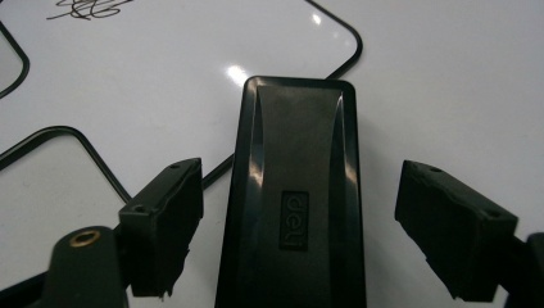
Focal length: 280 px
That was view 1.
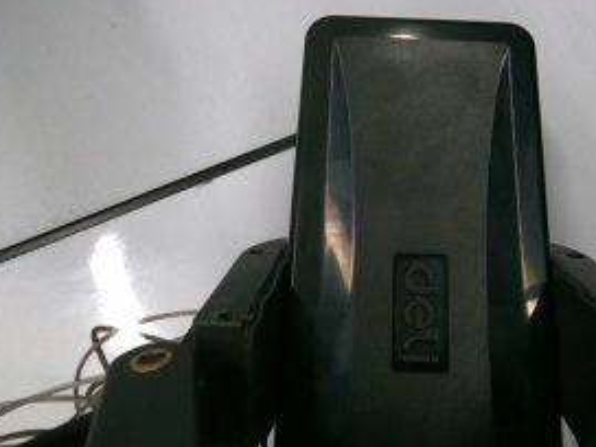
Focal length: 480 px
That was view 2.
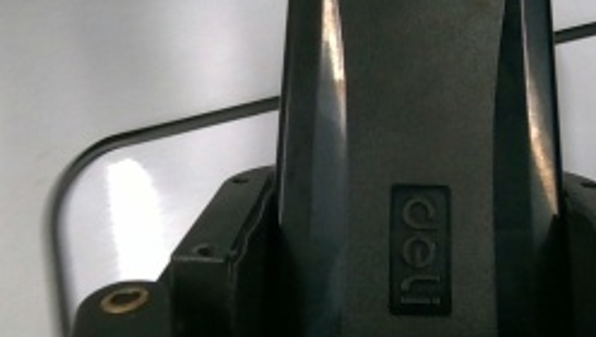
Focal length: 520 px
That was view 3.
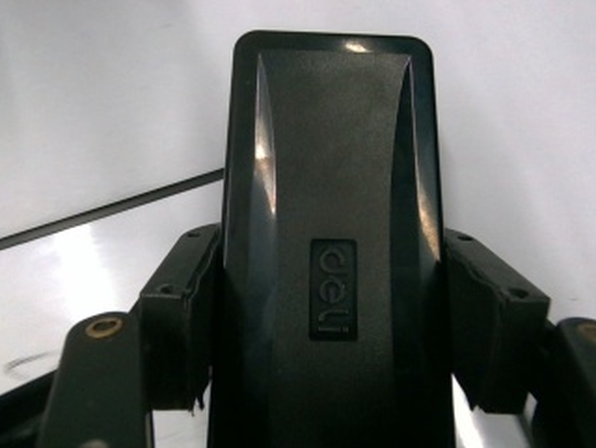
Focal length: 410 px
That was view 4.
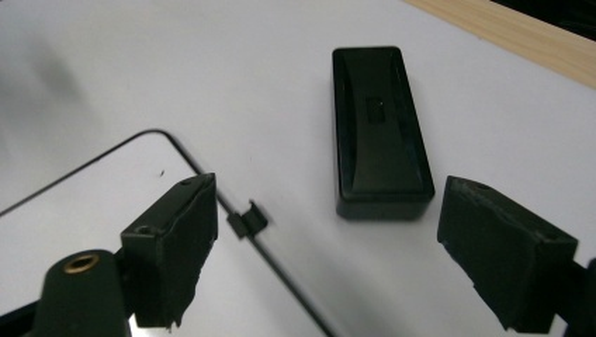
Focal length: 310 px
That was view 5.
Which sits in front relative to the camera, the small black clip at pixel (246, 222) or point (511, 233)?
Point (511, 233).
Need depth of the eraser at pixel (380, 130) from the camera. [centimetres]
Approximately 17.6 cm.
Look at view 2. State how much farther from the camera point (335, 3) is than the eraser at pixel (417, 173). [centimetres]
Approximately 6.6 cm.
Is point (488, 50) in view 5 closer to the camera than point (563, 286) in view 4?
No.
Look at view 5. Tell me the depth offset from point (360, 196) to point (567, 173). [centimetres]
Approximately 2.4 cm.
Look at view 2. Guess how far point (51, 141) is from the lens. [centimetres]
Approximately 14.1 cm.
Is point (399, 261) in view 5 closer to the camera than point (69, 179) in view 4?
No.
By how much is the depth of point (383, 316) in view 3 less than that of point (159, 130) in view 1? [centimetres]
7.3 cm.
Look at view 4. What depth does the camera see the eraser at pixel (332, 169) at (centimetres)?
Approximately 8.3 cm.
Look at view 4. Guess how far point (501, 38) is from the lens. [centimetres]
Approximately 14.7 cm.
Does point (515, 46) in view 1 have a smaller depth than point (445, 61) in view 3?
No.
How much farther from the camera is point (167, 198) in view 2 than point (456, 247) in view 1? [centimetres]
6.4 cm.
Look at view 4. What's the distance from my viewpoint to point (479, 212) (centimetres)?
Approximately 13.1 cm.
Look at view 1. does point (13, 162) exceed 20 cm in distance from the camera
No.
